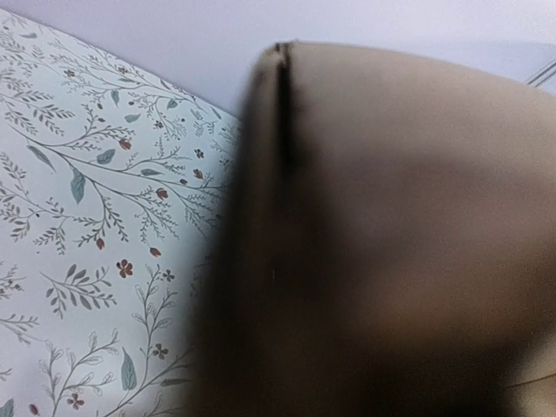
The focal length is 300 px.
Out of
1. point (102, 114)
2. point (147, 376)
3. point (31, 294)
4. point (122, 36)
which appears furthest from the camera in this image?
point (122, 36)

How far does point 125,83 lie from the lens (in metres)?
0.356

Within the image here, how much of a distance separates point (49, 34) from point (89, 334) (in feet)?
1.265

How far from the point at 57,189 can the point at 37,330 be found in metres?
0.126

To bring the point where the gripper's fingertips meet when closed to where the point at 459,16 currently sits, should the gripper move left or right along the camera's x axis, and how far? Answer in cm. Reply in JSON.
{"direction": "right", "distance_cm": 36.5}

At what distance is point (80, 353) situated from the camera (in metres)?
0.168

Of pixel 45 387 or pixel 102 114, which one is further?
pixel 102 114

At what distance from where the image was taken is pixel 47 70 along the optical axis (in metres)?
0.257

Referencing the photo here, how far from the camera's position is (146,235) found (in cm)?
27.4

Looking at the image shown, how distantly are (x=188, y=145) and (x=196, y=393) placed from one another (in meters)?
0.309

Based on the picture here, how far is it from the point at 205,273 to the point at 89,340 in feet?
0.481

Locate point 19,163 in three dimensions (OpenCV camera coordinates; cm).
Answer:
(-22.9, -3.6, 19.6)

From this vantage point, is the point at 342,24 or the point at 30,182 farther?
the point at 342,24

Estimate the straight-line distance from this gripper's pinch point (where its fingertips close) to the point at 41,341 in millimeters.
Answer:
183

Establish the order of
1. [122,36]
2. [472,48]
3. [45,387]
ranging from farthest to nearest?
1. [472,48]
2. [122,36]
3. [45,387]

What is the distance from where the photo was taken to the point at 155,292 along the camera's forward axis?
0.816 feet

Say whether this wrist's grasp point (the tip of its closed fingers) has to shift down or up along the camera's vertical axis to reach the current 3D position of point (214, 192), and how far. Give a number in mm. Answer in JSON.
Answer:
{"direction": "up", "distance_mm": 68}

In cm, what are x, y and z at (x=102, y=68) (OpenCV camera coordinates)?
(-23.9, -18.8, 33.3)

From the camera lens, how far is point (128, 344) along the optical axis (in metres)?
0.202

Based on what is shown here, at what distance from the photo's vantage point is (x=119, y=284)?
22.6 centimetres

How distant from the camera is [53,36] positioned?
11.15 inches

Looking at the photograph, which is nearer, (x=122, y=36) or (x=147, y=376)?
(x=147, y=376)

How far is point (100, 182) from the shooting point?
0.260 meters

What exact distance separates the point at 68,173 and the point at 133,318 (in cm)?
14.9

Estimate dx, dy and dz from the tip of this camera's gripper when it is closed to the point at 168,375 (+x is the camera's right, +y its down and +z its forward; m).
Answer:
(-0.091, 0.093, 0.119)

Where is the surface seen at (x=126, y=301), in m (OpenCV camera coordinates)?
(-0.127, 0.083, 0.222)

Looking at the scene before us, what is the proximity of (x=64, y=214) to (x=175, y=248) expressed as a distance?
0.390 ft
